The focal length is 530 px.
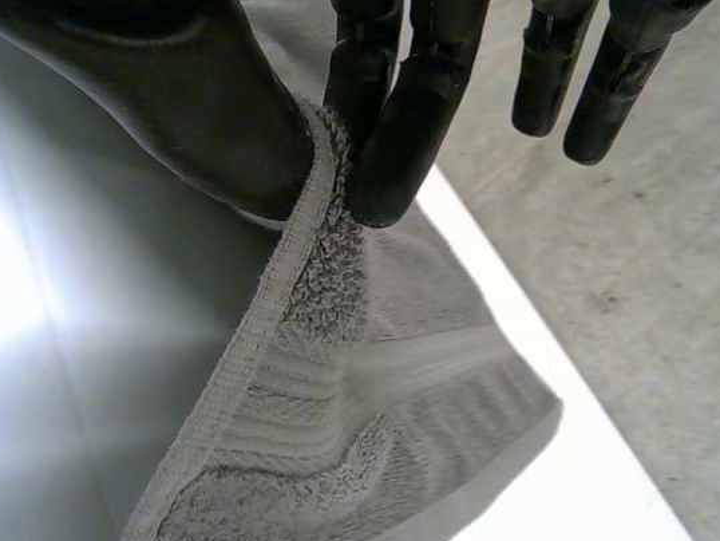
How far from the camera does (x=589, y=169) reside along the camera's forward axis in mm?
599

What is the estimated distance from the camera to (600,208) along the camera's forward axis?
0.590m

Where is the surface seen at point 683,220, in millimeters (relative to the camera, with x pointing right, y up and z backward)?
(341, 53, -540)

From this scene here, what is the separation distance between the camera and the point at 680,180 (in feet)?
1.783

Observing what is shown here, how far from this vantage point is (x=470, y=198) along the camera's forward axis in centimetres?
68.5

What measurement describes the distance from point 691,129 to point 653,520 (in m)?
0.399

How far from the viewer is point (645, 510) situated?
0.494 meters

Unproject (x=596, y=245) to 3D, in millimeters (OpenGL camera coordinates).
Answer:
(270, 28, -591)

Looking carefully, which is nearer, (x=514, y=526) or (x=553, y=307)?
(x=514, y=526)

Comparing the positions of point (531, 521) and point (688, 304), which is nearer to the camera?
point (531, 521)

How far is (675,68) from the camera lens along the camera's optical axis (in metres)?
0.552

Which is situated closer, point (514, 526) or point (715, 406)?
point (514, 526)

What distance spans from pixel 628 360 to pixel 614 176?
20.7 centimetres

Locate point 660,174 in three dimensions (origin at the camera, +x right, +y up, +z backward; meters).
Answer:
(0.325, 0.104, -0.555)

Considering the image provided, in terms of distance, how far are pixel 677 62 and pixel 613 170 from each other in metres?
0.129

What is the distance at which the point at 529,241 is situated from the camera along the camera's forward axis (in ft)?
2.088

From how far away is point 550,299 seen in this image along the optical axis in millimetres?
618

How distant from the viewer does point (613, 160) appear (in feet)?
1.918

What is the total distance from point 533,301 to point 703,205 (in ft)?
0.676

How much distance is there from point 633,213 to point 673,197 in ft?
0.138

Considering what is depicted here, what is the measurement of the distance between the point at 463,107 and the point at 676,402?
1.428 ft
